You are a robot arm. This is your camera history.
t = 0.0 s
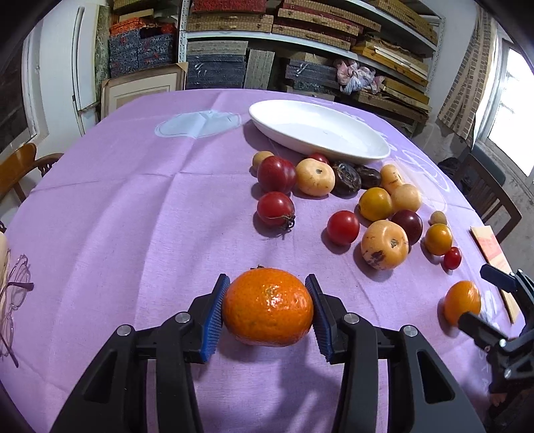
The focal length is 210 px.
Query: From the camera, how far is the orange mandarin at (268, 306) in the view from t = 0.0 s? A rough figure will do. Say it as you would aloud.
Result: eighty-two millimetres
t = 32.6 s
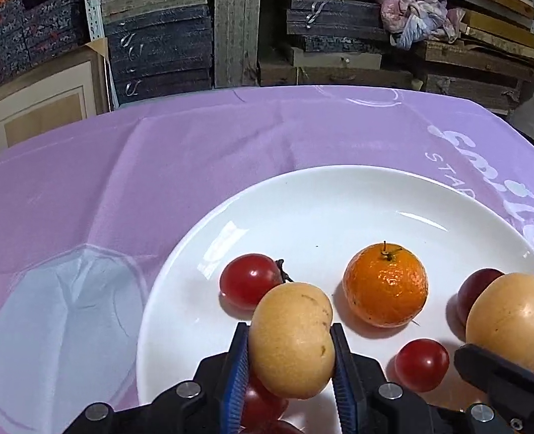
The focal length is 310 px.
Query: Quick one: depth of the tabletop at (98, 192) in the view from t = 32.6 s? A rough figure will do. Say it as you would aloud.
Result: two hundred eighty-five millimetres
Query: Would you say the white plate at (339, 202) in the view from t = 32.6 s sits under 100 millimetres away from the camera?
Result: no
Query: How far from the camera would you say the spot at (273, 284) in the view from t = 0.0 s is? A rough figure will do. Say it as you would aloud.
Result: ninety millimetres
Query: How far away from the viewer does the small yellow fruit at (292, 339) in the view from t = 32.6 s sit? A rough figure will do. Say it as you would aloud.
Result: ninety-four millimetres
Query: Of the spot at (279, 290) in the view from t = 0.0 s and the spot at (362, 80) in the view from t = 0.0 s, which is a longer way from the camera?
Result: the spot at (362, 80) in the view from t = 0.0 s
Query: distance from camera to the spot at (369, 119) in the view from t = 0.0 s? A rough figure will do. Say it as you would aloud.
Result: five hundred eighty-nine millimetres
